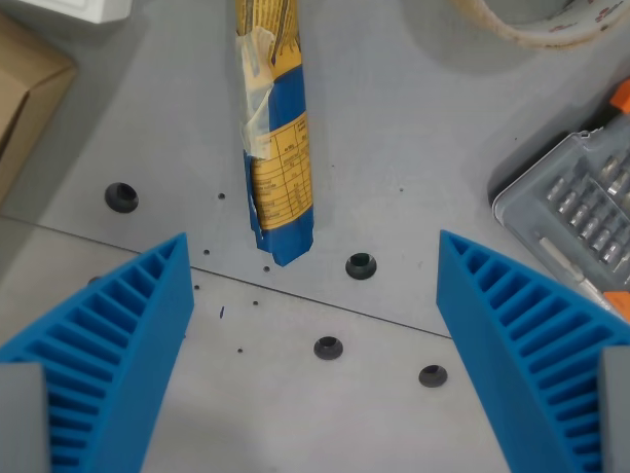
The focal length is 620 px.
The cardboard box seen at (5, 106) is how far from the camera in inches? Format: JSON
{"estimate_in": 10}

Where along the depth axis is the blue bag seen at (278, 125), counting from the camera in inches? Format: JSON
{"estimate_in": 12}

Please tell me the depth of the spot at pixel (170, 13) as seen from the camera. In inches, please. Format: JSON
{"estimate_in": 12}

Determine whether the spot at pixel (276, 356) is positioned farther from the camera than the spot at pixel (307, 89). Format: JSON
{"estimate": true}

